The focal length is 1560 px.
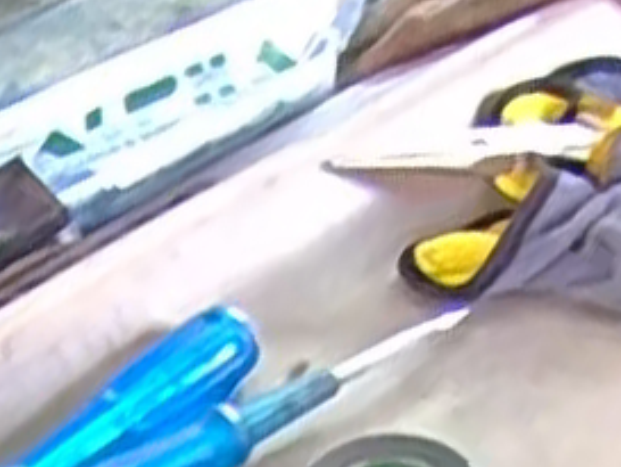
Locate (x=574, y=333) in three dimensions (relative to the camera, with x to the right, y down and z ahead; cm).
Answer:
(9.2, 3.5, 54.1)

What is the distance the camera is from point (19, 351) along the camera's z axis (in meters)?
0.529

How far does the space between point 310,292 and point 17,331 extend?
10.9cm

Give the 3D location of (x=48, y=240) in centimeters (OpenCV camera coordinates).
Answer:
(-9.9, 0.3, 60.5)

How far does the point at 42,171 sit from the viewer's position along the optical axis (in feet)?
2.009

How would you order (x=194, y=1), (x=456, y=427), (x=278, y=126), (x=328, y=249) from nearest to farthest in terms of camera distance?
(x=456, y=427), (x=328, y=249), (x=278, y=126), (x=194, y=1)

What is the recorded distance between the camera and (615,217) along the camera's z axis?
1.805 ft

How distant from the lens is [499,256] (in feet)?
1.833

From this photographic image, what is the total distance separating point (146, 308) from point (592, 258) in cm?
15.8

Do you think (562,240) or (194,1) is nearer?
(562,240)

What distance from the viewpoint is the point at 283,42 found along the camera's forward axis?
644mm

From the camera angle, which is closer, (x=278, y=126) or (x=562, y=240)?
(x=562, y=240)

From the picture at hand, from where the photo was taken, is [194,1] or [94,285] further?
[194,1]

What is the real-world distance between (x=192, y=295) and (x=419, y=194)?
97 mm

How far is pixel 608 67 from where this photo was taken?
0.636 meters

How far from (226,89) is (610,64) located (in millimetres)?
159

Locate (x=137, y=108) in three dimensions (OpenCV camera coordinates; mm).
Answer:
(-68, -49, 622)

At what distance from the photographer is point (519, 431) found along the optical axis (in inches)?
19.90

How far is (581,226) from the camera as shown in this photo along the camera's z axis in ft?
1.803

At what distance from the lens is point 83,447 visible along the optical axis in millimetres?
502

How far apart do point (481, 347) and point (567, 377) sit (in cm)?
3.3

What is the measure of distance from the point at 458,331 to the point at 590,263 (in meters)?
0.053

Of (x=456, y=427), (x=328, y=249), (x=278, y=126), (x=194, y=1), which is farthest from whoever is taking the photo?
(x=194, y=1)
